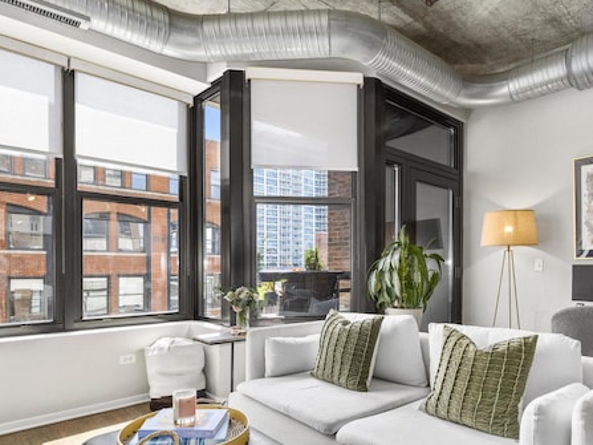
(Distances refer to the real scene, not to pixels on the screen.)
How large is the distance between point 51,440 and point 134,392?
32.5 inches

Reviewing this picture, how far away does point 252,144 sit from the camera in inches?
158

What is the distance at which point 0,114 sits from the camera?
3420 mm

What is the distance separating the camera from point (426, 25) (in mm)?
3964

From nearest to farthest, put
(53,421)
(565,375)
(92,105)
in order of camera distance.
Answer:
(565,375), (53,421), (92,105)

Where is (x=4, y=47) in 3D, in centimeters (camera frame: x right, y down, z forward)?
(-213, -127, 343)

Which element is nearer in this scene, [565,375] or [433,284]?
[565,375]

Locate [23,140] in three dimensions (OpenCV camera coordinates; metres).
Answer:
(-2.09, -0.61, 3.51)

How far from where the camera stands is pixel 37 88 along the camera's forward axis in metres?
3.62

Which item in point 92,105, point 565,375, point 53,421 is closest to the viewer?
point 565,375

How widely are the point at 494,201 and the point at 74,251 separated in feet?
13.9

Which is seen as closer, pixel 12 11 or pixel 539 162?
pixel 12 11

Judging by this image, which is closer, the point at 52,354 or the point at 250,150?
the point at 52,354

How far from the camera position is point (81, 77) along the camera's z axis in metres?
3.85

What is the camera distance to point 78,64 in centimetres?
378

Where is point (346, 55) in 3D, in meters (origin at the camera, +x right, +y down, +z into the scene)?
(0.40, -1.28, 3.49)

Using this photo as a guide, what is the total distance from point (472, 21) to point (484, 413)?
132 inches

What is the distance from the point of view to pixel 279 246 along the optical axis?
158 inches

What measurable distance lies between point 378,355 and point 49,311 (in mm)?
2711

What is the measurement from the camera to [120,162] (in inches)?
156

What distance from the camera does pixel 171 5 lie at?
381 centimetres

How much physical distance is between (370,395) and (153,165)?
2.93 m

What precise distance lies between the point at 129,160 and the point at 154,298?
4.23ft
